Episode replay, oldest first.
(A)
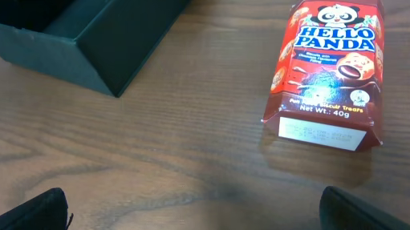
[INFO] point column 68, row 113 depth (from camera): 26.9 cm.
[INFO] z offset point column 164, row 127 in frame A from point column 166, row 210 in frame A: 4.2 cm.
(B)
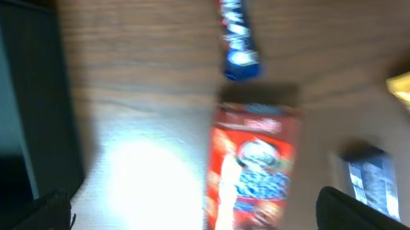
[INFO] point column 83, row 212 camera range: 29.1 cm.
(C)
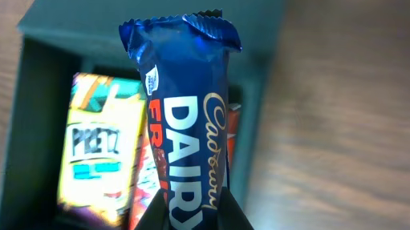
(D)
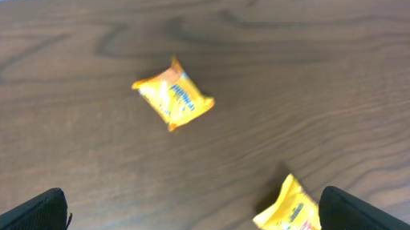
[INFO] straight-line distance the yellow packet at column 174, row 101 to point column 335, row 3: 27.4 cm.
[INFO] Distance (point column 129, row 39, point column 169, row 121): 12.1 cm.
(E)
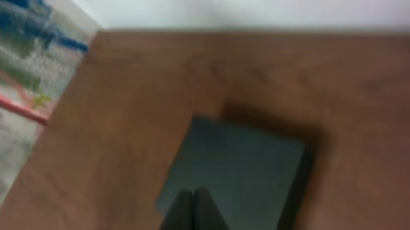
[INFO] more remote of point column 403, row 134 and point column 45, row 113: Point column 45, row 113.
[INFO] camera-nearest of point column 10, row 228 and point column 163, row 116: Point column 163, row 116.
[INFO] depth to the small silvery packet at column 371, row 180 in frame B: 26.9 cm.
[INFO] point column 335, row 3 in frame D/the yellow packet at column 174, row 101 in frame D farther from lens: Point column 335, row 3 in frame D.
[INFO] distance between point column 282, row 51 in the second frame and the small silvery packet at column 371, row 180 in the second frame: 15.7 cm.
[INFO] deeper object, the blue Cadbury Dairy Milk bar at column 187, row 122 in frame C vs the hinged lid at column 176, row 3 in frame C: The hinged lid.
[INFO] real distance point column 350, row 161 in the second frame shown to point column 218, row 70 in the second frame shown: 16.3 cm.
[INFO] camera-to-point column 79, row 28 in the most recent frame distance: 95.6 cm.
